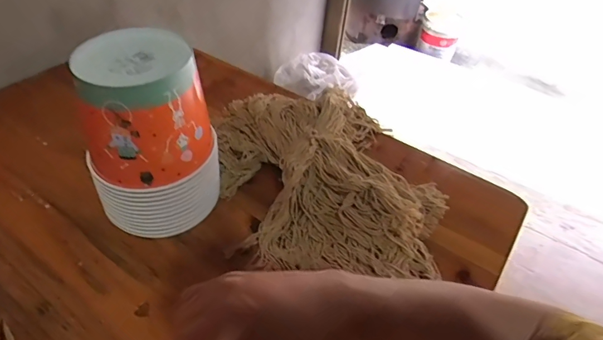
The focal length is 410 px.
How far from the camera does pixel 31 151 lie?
0.599m

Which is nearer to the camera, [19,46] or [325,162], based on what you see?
[325,162]

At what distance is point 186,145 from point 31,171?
0.300 m

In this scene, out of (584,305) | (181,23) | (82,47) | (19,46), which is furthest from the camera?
(584,305)

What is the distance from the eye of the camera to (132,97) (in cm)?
39.2

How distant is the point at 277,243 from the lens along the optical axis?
0.518 metres

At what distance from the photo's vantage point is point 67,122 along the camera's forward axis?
2.104 ft

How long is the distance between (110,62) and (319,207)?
0.990ft

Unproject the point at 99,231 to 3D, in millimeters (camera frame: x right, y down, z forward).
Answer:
(-266, 81, 513)

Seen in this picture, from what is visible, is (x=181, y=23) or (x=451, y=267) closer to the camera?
(x=451, y=267)

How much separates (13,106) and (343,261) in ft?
2.038

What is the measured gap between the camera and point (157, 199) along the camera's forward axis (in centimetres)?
48.3

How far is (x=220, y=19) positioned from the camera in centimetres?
117.4

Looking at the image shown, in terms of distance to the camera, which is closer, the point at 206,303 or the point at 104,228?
the point at 206,303

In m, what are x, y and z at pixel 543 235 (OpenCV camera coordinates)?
(0.813, 0.220, 1.486)

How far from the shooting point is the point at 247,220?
1.822 feet

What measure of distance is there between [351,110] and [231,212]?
272 mm

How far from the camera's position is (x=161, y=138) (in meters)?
0.429

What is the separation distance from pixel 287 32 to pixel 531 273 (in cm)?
112.9

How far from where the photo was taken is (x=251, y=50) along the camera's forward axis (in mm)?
1358

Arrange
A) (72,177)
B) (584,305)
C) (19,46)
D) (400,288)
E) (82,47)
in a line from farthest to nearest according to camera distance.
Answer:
1. (584,305)
2. (19,46)
3. (72,177)
4. (82,47)
5. (400,288)

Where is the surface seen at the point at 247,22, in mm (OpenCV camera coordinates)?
(-176, -474, 1273)

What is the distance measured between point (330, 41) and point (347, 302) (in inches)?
63.42
